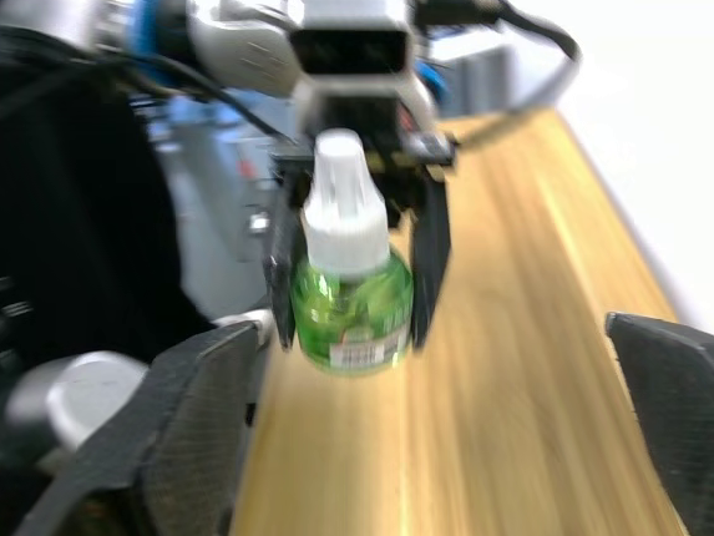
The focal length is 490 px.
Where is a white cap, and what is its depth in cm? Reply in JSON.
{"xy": [347, 227], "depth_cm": 13.9}
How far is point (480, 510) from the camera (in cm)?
26.1
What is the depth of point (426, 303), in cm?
16.8
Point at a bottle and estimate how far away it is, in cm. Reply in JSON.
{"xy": [352, 282], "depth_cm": 15.0}
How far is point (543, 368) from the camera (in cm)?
31.9
